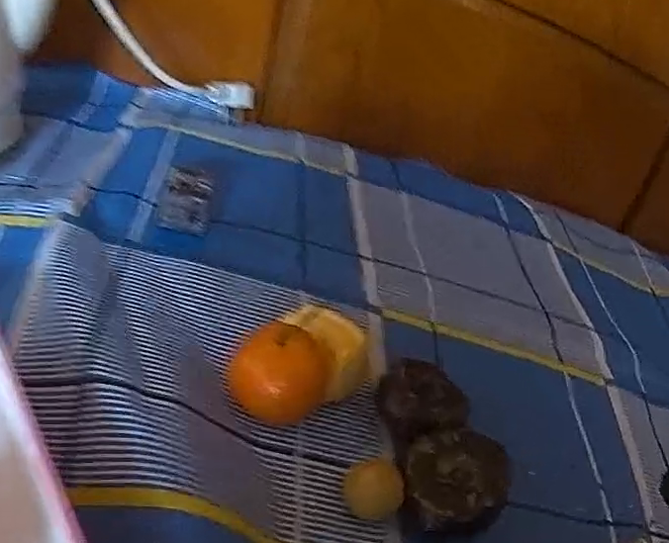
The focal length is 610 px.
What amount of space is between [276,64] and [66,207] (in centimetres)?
25.6

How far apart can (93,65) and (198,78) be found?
0.090 m

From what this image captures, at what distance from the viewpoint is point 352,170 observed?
0.470m

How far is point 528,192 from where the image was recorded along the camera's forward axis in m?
0.578

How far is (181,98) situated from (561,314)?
1.126 ft

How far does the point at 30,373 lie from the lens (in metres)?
0.220

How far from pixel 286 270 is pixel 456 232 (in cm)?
16.4

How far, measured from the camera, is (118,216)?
32.3 centimetres

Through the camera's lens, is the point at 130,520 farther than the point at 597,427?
No

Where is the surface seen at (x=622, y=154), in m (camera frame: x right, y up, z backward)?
(0.294, 0.129, -0.557)

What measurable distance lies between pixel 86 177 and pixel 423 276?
214 mm

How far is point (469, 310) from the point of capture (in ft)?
1.219

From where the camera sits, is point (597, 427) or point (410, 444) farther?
point (597, 427)

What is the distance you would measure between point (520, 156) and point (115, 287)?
16.43 inches

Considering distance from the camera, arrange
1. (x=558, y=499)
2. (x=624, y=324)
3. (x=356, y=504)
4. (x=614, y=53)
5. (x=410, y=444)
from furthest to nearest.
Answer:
(x=614, y=53), (x=624, y=324), (x=558, y=499), (x=410, y=444), (x=356, y=504)

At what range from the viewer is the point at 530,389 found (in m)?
0.334

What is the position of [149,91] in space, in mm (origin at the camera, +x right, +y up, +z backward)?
(-146, 159, -491)

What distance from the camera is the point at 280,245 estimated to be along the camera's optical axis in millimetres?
354

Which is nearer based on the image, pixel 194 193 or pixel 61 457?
pixel 61 457

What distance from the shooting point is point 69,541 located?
0.491 ft

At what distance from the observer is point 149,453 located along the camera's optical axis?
195 millimetres

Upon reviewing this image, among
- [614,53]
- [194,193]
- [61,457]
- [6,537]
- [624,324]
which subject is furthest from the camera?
[614,53]

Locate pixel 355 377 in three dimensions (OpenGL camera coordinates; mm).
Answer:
(10, -45, -264)
